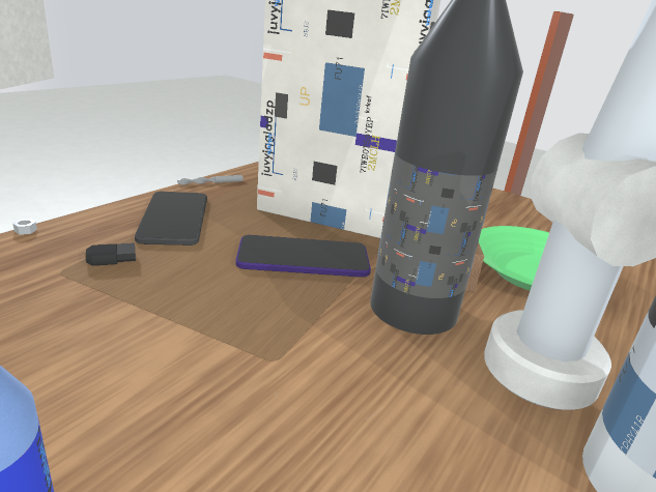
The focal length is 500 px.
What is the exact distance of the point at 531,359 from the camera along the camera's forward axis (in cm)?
38.7

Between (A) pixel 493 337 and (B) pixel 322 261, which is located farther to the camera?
(B) pixel 322 261

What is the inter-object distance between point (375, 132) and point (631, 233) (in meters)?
0.319

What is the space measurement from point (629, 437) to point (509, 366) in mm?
104

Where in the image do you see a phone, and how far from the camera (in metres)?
(172, 219), 0.607 metres

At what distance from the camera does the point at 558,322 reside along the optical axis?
0.378 m

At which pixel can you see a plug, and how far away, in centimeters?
(110, 254), 50.7 centimeters

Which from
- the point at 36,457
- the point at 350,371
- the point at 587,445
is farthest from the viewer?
the point at 350,371

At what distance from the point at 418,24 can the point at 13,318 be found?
475 millimetres

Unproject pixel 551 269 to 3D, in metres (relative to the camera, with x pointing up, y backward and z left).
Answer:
(-0.018, -0.373, -0.167)

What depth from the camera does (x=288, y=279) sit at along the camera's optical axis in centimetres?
52.5

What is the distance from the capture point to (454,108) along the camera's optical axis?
1.217ft

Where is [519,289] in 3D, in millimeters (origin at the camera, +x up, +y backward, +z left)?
(-49, -557, -214)

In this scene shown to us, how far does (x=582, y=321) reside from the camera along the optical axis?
14.68 inches

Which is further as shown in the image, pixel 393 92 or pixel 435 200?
pixel 393 92

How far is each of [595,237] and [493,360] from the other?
5.47 inches

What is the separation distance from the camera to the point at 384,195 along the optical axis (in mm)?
611

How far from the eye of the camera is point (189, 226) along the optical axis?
594mm

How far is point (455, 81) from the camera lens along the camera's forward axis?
1.192 ft
